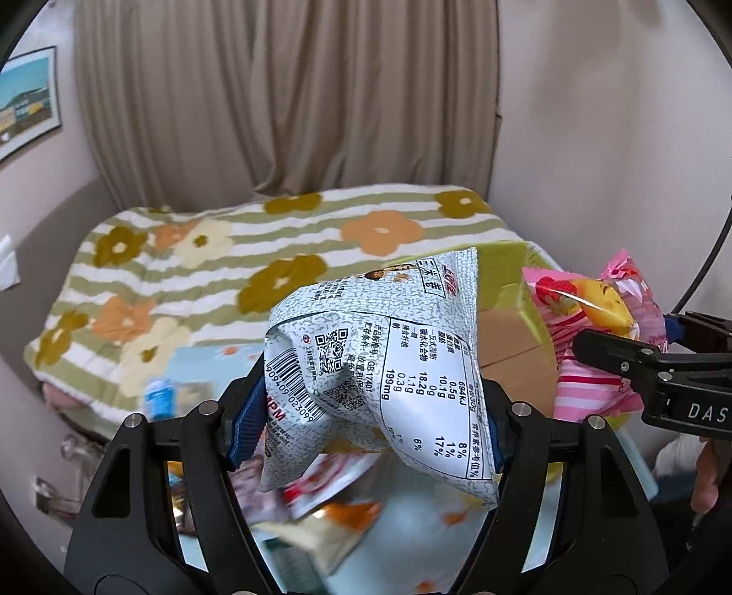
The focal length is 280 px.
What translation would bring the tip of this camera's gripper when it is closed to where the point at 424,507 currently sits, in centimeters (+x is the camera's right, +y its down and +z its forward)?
(6.7, 22.1, 10.9)

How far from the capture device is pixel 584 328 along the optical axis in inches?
4.44

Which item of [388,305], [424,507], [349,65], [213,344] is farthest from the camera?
[349,65]

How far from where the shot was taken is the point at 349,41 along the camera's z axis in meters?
0.915

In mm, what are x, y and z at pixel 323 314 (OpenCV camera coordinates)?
(-14, 11, 92)

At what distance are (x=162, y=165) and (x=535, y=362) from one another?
69.25 inches

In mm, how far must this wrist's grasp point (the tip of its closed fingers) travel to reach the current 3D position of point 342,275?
710

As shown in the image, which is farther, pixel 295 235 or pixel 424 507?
pixel 295 235

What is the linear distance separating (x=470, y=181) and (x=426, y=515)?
1.494 meters

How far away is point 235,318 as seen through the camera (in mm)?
697

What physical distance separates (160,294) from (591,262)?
1.493 metres

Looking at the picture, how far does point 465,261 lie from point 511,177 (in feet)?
4.312

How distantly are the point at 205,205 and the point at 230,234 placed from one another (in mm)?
548

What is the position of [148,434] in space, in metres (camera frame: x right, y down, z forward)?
(-0.067, 0.047, 0.057)

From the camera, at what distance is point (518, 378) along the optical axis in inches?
13.59

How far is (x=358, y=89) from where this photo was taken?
1.052 metres

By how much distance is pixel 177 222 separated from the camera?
118.2cm

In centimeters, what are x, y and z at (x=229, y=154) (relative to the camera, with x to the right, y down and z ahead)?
(-68.0, -63.4, 119.6)

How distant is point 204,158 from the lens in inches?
46.39

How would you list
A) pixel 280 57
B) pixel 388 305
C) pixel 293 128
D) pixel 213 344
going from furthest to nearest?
pixel 293 128
pixel 280 57
pixel 213 344
pixel 388 305

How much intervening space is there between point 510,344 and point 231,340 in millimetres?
609

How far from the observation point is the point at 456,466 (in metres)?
0.062

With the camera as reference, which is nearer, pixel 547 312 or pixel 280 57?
pixel 547 312

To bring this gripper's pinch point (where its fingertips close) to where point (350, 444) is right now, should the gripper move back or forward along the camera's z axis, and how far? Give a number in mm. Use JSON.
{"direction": "back", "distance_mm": 22}

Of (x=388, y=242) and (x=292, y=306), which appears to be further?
(x=388, y=242)

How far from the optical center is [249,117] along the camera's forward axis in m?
1.100

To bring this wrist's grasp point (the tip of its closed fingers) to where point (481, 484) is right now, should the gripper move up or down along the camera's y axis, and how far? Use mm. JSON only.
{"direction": "down", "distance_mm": 21}
